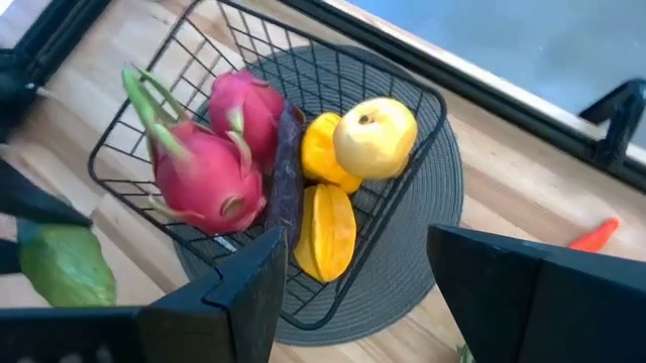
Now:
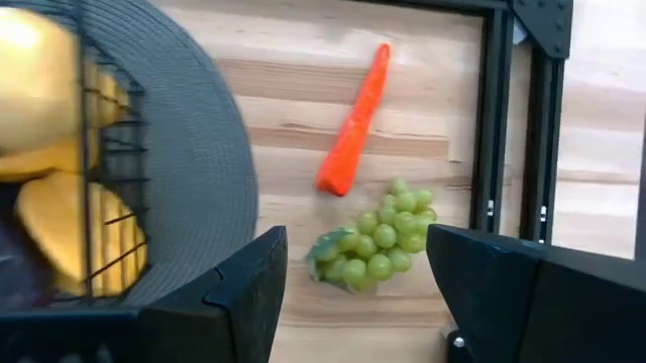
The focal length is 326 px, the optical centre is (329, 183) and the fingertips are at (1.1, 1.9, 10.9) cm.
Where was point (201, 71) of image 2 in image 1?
[451, 166]
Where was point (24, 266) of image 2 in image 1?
[297, 234]
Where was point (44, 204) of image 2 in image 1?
[323, 204]
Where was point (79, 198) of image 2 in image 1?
[342, 208]
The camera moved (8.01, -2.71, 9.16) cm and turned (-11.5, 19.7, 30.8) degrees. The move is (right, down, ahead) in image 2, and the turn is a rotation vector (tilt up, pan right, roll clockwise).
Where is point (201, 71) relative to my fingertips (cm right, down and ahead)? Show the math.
In image 1: (451, 166)
Lens distortion: small
Without the rotation = (451, 166) rotated by (11.5, -19.7, -30.8) degrees = (299, 73)
Parallax in x = 299 - 201 = 98 px
Pixels from centre = 299 - 329 = -30 px
Depth = (focal length * move right - pixels from centre * move ahead) / parallax = (326 * 8.01 - (-30) * 9.16) / 98 = (2611.26 - (-274.8)) / 98 = 2886.06 / 98 = 29.4 cm
Right of the camera = (x - centre x) * depth / focal length = (201 - 329) * 29.4 / 326 = -11.5 cm
Down from the camera = (y - centre y) * depth / focal length = (71 - 183) * 29.4 / 326 = -10.1 cm
Offset = (right, down, depth) - fingertips = (-11.5, -10.1, 29.4) - (1.1, 1.9, 10.9) = (-12.6, -12.0, 18.5) cm
Is that point where the fingertips would close? no
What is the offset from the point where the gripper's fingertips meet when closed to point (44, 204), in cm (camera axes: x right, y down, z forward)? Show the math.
In image 1: (323, 204)
Lens distortion: small
Without the rotation = (323, 204) rotated by (11.5, -19.7, -30.8) degrees = (205, 171)
Parallax in x = 205 - 44 = 161 px
Pixels from centre = 205 - 329 = -124 px
Depth = (focal length * move right - pixels from centre * move ahead) / parallax = (326 * 8.01 - (-124) * 9.16) / 161 = (2611.26 - (-1135.84)) / 161 = 3747.1 / 161 = 23.3 cm
Right of the camera ≈ -20.6 cm
Down from the camera ≈ 1.5 cm
Offset = (right, down, depth) - fingertips = (-20.6, 1.5, 23.3) - (1.1, 1.9, 10.9) = (-21.7, -0.4, 12.4) cm
Is that point where the fingertips would close? no
